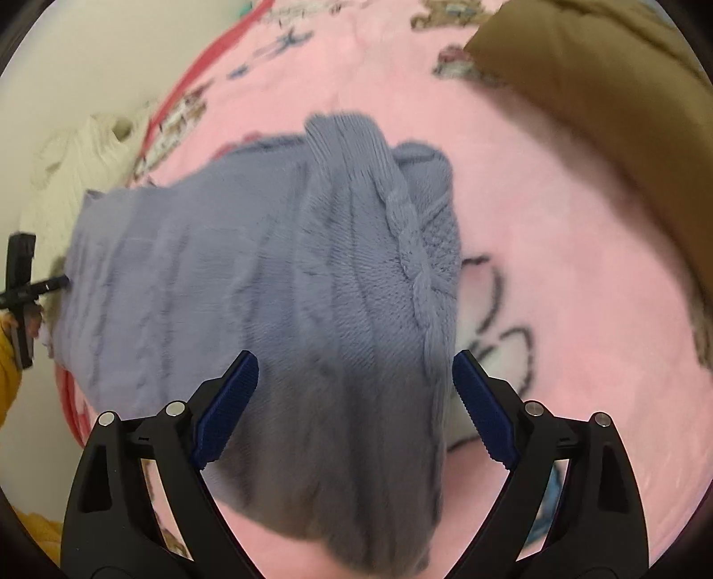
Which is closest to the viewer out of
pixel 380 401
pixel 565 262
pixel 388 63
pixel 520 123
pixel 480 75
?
pixel 380 401

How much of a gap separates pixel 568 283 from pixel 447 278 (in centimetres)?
9.5

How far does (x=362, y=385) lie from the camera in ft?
0.43

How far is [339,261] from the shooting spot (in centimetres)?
15.1

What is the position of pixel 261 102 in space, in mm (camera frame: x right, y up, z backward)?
(-129, 249, -307)

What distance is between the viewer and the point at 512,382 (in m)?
0.14

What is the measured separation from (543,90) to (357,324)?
23.4cm

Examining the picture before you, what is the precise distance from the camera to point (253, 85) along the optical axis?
1.088ft

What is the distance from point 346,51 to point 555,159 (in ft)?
1.05

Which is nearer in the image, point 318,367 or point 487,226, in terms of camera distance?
point 318,367

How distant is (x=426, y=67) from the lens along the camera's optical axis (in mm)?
241

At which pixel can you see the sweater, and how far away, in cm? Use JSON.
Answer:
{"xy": [290, 285], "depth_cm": 15.5}

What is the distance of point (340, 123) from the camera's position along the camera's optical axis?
6.85 inches

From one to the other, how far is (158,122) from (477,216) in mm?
686

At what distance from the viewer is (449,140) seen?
0.674ft

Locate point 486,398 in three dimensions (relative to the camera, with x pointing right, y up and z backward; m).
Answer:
(0.045, -0.040, -0.082)

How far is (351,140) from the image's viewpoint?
0.557 feet

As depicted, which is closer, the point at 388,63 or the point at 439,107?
the point at 439,107
